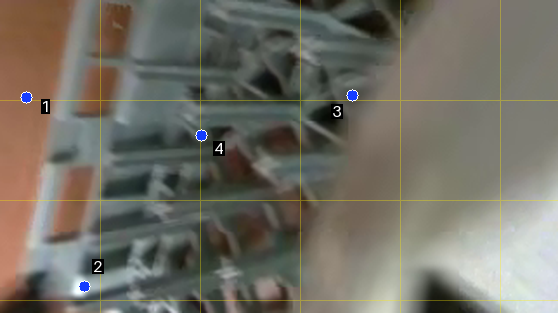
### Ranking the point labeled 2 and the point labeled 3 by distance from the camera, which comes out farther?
The point labeled 2 lies farther out.

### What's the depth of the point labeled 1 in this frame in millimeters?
That's 434 mm.

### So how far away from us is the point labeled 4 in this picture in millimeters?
Roughly 349 mm from the viewpoint.

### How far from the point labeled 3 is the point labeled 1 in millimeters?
It's about 284 mm.

